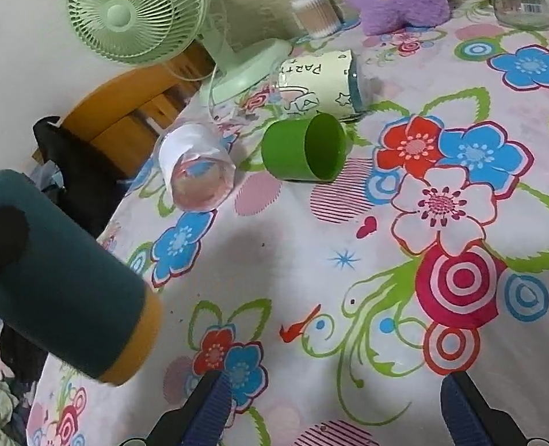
distance camera the spot at pixel [174, 360]
about 24.9 cm
How far is the spot at pixel [188, 436] to the spot at pixel [340, 403]?
about 11.0 cm
What is the depth value of the spot at pixel [340, 403]?
about 16.2 cm
Does the gap between the lens and the spot at pixel [83, 209] exceed 200 cm?
no
Checking: how far is the spot at pixel [188, 436] from my camera right now?
about 7.6 cm
Estimate depth: the spot at pixel [327, 296].
about 20.8 cm
